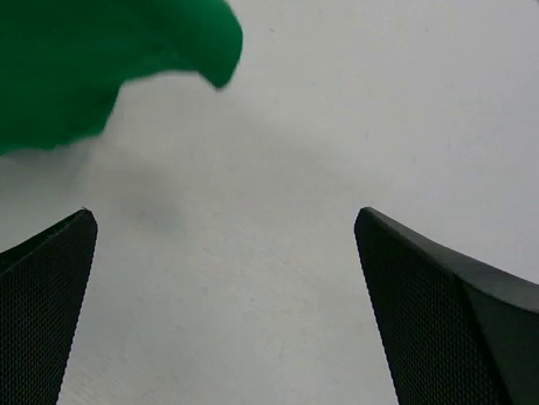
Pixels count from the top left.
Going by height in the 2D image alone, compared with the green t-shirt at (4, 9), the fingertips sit lower.
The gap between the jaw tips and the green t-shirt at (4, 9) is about 9 cm.
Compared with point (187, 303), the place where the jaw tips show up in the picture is higher.
